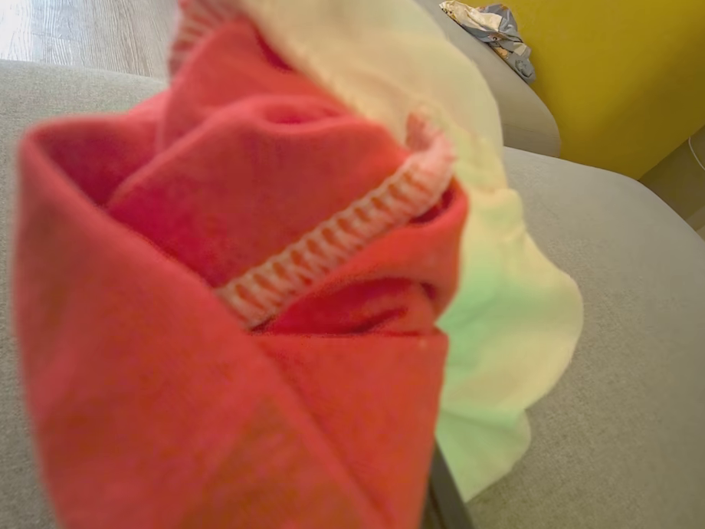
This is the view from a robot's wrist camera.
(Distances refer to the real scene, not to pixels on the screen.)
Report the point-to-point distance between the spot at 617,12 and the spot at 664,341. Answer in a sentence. In the real scene, the spot at 617,12 and the spot at 664,341 are separated by 72.8 cm, point to point.
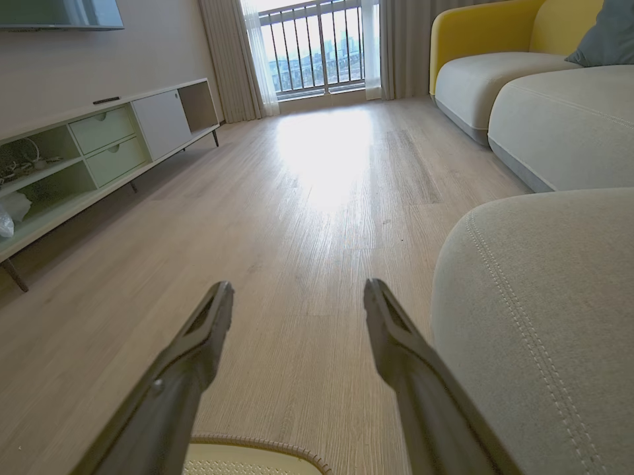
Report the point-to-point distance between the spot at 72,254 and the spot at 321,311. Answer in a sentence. In the real scene, the spot at 72,254 and the spot at 321,311 are separated by 113.2 cm, point to point.
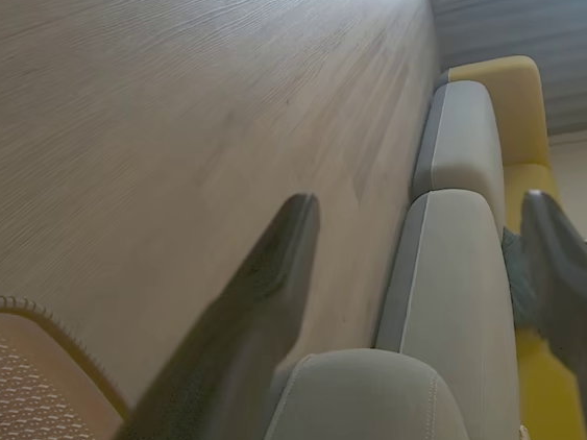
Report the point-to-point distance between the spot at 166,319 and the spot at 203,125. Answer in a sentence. In the real scene, the spot at 166,319 and the spot at 203,125 are separated by 30.3 cm, point to point.
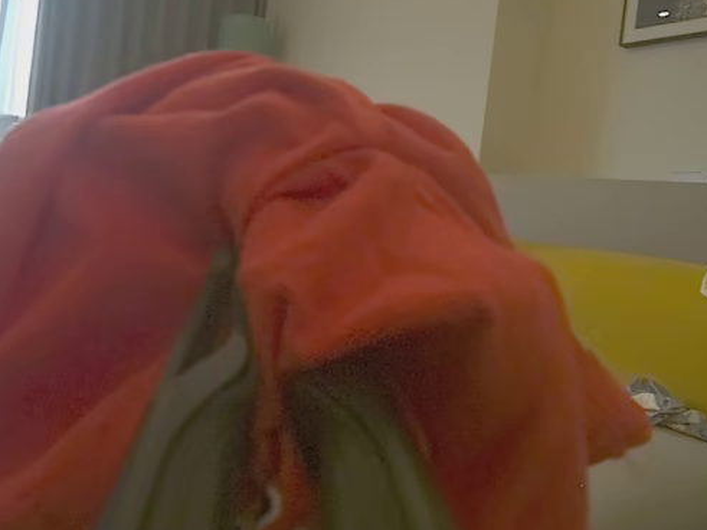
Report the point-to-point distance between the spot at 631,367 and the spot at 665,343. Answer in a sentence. In the real scene, the spot at 631,367 and the spot at 665,343 are separated by 9.3 cm, point to point.
